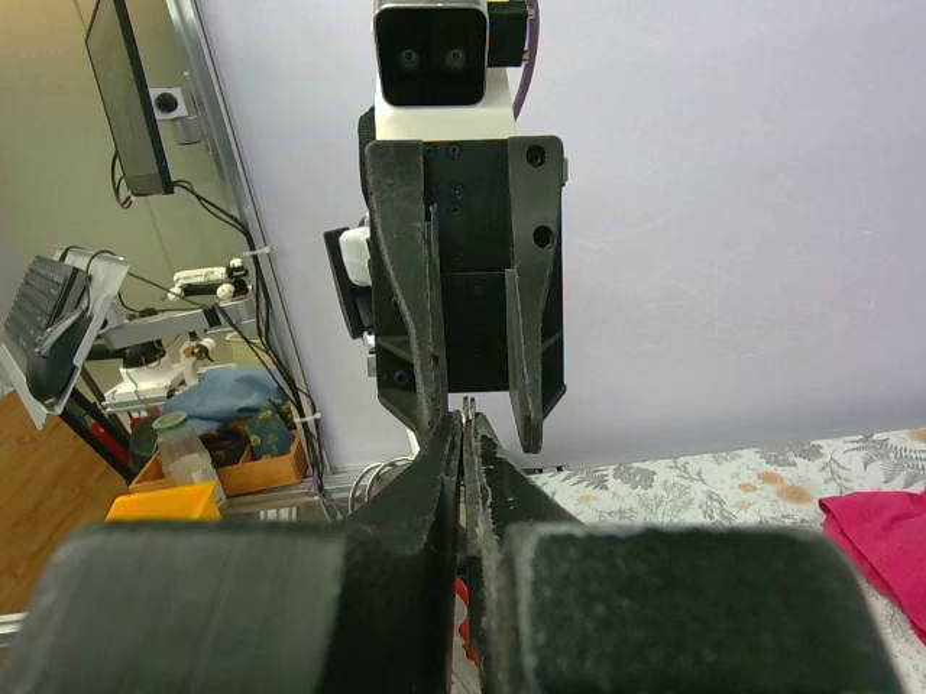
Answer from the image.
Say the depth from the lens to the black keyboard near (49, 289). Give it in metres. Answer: About 0.717 metres.
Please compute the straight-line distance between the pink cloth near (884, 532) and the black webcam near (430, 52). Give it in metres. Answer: About 0.663 metres.
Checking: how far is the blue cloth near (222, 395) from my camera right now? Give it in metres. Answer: About 1.044 metres.
